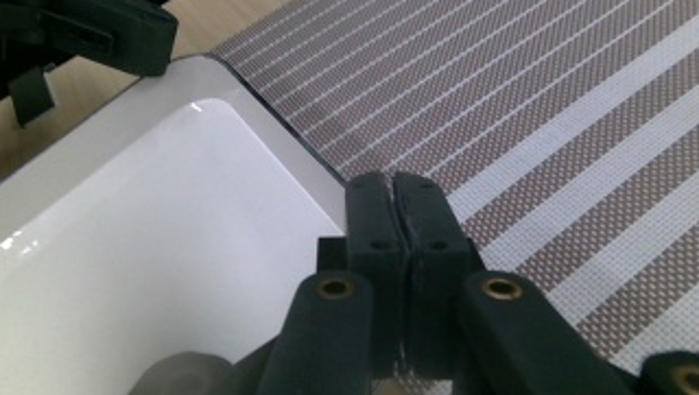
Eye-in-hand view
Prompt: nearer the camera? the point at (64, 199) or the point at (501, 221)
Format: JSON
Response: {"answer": "point at (501, 221)"}

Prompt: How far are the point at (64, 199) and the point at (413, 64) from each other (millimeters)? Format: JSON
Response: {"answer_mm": 156}

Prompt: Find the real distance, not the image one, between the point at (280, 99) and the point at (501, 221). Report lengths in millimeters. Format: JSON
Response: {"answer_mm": 112}

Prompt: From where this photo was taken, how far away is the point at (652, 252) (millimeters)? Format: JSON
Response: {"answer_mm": 140}

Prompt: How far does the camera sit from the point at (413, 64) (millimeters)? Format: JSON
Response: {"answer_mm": 205}

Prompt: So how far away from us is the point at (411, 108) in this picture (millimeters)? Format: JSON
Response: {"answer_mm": 192}

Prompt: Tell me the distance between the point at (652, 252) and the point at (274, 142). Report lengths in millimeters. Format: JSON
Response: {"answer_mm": 128}

